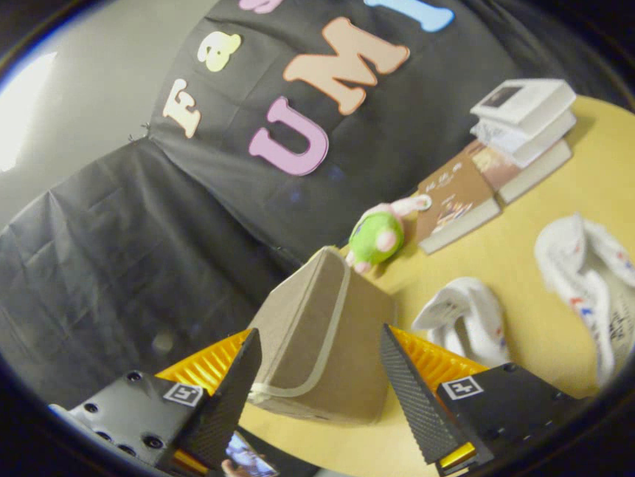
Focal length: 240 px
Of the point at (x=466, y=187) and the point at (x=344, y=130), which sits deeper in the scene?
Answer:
The point at (x=344, y=130)
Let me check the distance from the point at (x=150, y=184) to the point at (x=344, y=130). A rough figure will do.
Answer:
0.93 m
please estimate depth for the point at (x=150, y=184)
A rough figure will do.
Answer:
0.94 m
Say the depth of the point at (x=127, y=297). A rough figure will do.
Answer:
0.67 m
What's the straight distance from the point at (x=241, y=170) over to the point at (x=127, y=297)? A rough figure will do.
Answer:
0.77 m
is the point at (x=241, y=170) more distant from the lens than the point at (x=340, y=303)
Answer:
Yep
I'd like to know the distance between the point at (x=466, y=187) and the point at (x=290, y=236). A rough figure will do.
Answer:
0.82 m
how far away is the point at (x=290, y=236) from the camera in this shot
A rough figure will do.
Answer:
1.11 m
